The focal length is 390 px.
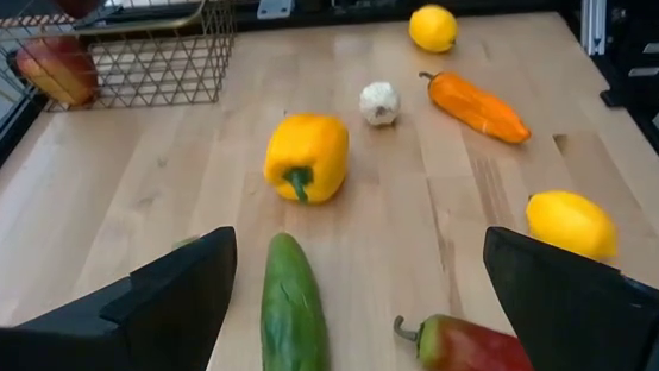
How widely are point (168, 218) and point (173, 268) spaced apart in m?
0.330

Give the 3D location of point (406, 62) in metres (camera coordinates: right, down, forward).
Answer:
(0.102, -0.164, 0.513)

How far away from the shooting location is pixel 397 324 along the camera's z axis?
293 mm

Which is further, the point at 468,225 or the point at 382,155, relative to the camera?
the point at 382,155

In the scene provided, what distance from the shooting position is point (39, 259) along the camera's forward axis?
36.4 centimetres

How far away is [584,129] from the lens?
41.3 centimetres

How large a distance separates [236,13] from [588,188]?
1.749ft

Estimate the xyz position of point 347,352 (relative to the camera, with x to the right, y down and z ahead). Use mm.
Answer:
(14, 127, 291)

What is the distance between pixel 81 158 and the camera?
1.461ft

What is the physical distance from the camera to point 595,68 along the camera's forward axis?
477 millimetres

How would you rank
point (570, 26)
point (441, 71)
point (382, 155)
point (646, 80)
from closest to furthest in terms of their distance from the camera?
point (382, 155) < point (441, 71) < point (570, 26) < point (646, 80)

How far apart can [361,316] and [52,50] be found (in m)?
0.468

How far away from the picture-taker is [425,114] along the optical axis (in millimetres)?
447

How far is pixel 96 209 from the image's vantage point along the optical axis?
0.396 metres

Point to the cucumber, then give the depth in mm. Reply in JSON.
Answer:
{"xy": [294, 322], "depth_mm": 269}

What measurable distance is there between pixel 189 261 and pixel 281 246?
0.240m

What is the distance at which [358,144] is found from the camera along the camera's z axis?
1.397ft

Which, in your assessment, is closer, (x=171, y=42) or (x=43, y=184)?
(x=43, y=184)
